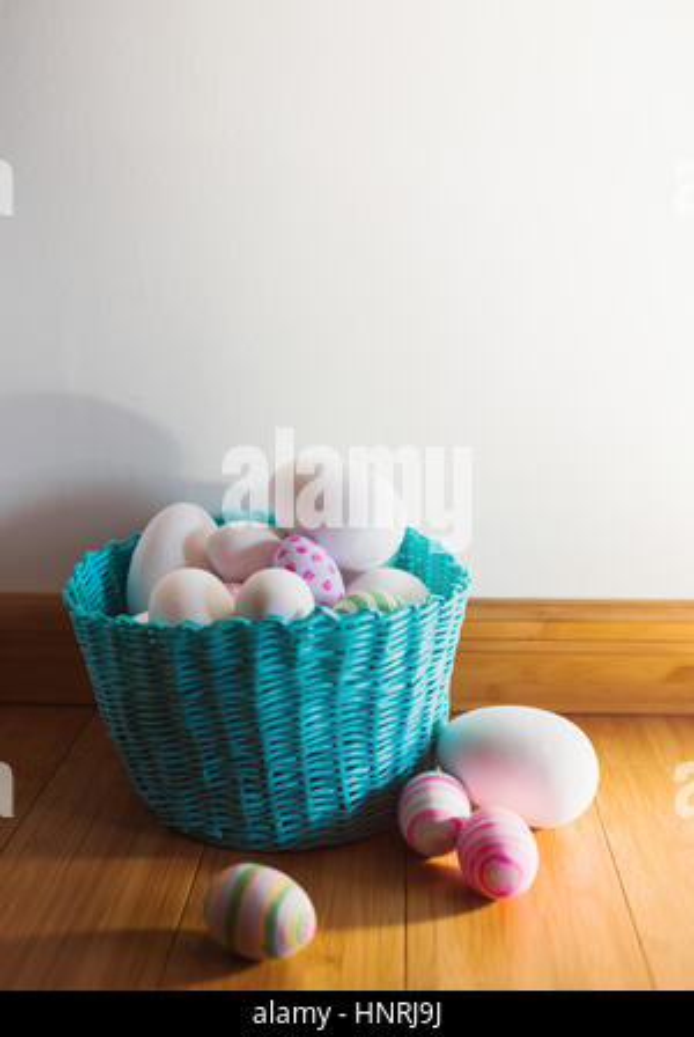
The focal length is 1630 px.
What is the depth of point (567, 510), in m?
1.056
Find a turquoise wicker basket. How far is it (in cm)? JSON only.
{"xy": [274, 707], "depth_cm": 85.8}
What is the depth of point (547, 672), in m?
1.070
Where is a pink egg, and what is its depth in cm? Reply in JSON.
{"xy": [498, 852], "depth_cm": 83.9}
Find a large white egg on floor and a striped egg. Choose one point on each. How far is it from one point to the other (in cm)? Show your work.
Large white egg on floor: at (521, 762), depth ≈ 89.7 cm
Striped egg: at (257, 913), depth ≈ 79.3 cm
Offset across the image ≈ 15.1 cm
Depth offset = 89.7 - 79.3 = 10.4 cm
Distance = √(offset across the image² + depth offset²) = √(15.1² + 10.4²) = 18.3 cm
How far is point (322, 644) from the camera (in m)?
0.849
